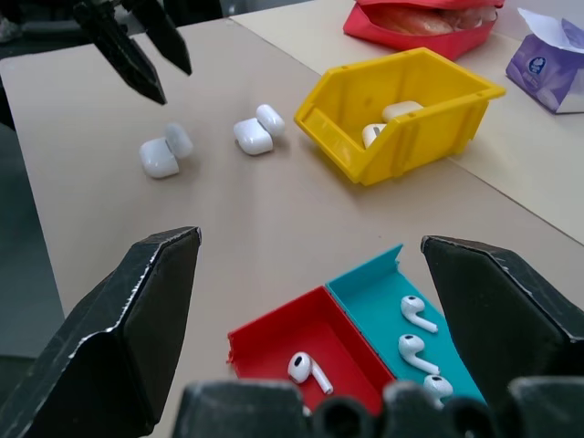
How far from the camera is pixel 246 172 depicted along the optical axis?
0.37 metres

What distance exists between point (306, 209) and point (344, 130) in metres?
0.14

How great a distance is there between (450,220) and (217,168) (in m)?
0.23

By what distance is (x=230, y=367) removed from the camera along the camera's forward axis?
0.23 m

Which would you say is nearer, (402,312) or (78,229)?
(402,312)

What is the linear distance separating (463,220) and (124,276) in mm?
320

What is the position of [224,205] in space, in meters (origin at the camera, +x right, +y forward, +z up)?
(-0.058, 0.333, 0.012)

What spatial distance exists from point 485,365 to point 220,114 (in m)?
0.42

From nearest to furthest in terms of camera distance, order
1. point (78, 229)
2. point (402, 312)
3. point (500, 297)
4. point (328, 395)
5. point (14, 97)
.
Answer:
point (500, 297), point (328, 395), point (402, 312), point (78, 229), point (14, 97)

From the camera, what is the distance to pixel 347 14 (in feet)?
2.34

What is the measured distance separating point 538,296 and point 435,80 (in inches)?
16.03

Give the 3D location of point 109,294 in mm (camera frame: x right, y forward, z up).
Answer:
(-31, 61, -13)

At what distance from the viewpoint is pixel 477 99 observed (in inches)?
13.07

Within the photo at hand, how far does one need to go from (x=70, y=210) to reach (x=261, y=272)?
18.7cm

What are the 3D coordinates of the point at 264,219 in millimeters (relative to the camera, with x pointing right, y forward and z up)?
(-21, 323, -1)

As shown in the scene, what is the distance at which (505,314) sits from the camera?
2.66 inches

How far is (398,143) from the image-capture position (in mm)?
322

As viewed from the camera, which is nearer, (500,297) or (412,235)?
(500,297)

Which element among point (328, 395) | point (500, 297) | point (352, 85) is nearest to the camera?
point (500, 297)

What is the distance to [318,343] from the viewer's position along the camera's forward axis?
24.0cm

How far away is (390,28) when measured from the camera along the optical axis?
23.08 inches

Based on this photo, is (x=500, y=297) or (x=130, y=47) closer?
(x=500, y=297)

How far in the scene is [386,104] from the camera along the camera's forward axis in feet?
1.42
